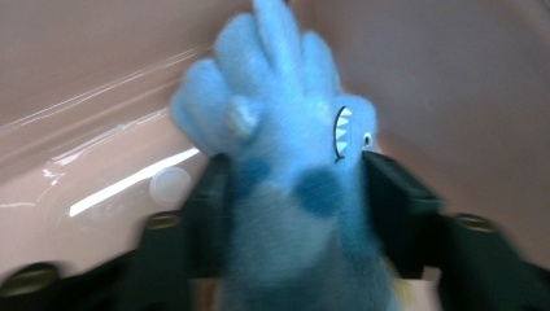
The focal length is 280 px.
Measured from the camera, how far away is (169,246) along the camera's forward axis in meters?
0.064

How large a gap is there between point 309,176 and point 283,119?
2.4 centimetres

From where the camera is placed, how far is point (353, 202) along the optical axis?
102 millimetres

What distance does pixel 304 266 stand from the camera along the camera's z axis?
0.087 metres

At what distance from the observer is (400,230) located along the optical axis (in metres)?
0.083

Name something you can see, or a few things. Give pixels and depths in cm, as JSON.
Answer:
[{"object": "fuzzy blue shark glove", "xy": [286, 195], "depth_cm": 9.5}]

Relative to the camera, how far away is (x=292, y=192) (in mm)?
95

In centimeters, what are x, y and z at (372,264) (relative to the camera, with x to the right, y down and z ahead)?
(3.3, 3.7, 9.3)

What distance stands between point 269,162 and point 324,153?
0.83 inches

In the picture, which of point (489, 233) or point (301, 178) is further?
point (301, 178)

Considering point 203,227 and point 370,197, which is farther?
point 370,197

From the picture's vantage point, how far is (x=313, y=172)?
9.7 centimetres

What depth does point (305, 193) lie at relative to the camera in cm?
9.4

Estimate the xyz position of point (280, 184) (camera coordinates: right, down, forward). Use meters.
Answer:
(0.002, 0.010, 0.097)

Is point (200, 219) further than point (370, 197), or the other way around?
point (370, 197)

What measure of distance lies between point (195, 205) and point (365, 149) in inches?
3.05

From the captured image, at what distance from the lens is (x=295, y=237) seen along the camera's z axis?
90 mm
